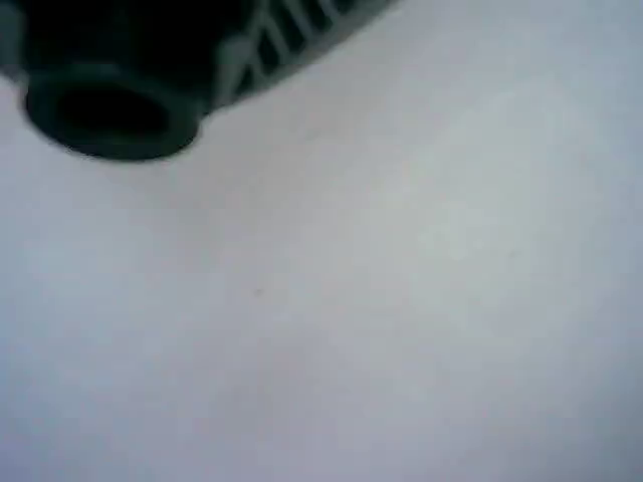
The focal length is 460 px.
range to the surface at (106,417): 193 mm.
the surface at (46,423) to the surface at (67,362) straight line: 25 mm.
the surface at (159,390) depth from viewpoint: 197 mm.
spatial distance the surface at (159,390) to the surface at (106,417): 23 mm.
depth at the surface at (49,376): 194 mm.
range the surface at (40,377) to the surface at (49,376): 4 mm.
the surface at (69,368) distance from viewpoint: 195 mm.
